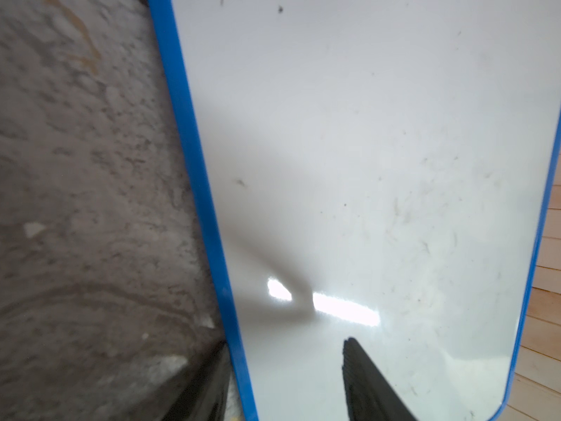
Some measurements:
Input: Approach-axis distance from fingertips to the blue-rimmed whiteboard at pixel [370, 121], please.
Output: 4.6 cm
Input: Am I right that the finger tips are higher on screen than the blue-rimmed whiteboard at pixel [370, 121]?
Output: no
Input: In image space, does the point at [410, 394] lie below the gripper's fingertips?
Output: yes
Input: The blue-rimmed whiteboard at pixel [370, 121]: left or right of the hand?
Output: right
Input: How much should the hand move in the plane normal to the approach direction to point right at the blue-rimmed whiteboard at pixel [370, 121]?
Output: 3.6 cm right and 7.6 cm up
